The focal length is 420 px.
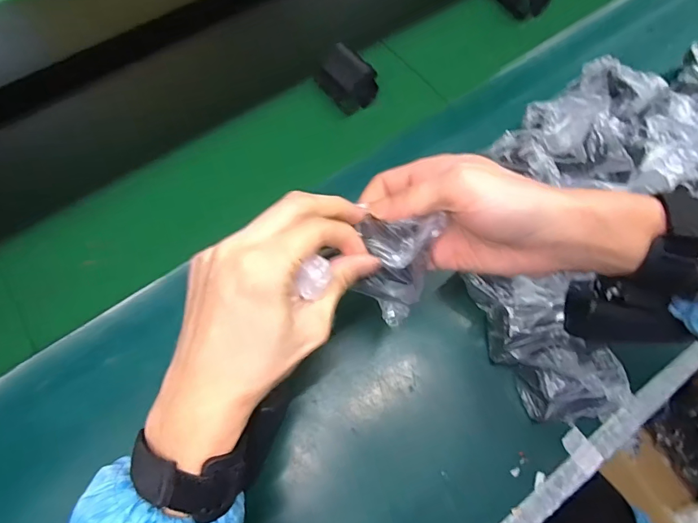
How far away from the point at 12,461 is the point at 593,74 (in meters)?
0.636

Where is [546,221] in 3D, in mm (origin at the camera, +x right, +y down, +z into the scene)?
(112, -23, 239)

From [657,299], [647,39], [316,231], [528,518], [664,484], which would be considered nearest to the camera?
[316,231]

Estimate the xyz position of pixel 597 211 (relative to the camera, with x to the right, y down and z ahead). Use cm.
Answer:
(14.0, -2.9, 23.9)

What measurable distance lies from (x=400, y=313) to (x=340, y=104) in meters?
0.296

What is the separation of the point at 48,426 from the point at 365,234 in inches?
12.76

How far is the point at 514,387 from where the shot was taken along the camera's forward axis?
370 millimetres

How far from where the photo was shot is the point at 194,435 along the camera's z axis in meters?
0.216

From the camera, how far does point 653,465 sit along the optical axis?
2.887ft

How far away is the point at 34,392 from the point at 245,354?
269mm

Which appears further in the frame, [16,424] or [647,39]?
[647,39]

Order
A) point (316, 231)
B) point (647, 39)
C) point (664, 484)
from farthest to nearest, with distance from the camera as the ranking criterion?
1. point (664, 484)
2. point (647, 39)
3. point (316, 231)

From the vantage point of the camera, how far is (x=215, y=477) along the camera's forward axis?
0.713 feet

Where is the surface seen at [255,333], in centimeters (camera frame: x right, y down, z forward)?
(-4.6, 3.6, 21.1)

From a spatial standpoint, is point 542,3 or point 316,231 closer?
point 316,231

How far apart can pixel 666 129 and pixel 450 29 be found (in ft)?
1.089

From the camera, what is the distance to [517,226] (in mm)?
243

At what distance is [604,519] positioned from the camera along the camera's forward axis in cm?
46.0

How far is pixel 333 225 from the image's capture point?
244 millimetres

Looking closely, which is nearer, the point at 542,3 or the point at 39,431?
the point at 39,431

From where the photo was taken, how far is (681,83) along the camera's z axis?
0.418 metres

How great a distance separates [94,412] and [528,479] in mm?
373

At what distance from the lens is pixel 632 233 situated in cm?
24.0
